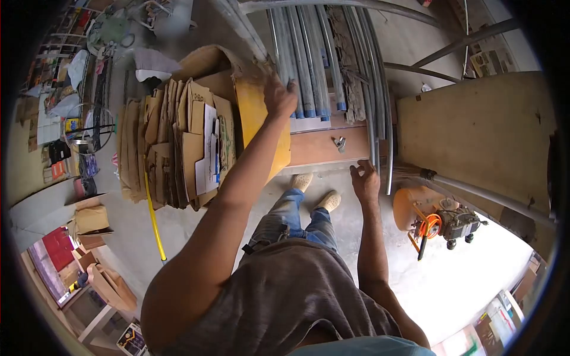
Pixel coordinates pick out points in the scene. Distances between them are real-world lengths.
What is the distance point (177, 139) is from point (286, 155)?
2.359ft

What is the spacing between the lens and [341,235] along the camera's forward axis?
1.479 meters

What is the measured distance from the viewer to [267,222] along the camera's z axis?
68.0 cm

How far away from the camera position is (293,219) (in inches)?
30.41

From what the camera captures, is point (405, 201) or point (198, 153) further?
point (405, 201)

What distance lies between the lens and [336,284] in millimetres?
267

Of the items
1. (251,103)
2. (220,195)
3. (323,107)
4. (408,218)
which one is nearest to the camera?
(220,195)

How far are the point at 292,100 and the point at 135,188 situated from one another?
57.2 cm

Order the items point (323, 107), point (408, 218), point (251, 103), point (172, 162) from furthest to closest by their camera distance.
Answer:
1. point (408, 218)
2. point (251, 103)
3. point (323, 107)
4. point (172, 162)

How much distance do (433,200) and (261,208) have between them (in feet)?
4.284

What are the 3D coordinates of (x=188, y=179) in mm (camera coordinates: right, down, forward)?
(-212, 5, 363)

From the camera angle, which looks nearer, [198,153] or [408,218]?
[198,153]

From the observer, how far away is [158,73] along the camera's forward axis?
15.76 inches

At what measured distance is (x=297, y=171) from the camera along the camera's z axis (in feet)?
4.020

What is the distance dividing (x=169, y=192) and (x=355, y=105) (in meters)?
0.676

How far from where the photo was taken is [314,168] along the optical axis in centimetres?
118.4

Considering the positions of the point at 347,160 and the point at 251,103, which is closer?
the point at 251,103

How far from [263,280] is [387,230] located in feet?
5.054

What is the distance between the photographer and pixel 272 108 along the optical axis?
449mm

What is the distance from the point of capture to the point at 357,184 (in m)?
0.488

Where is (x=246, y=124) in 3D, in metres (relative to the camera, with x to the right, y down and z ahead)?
(-0.140, -0.196, 0.654)

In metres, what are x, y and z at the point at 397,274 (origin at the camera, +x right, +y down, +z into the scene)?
(1.246, 1.073, 1.505)

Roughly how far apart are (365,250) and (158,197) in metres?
0.607
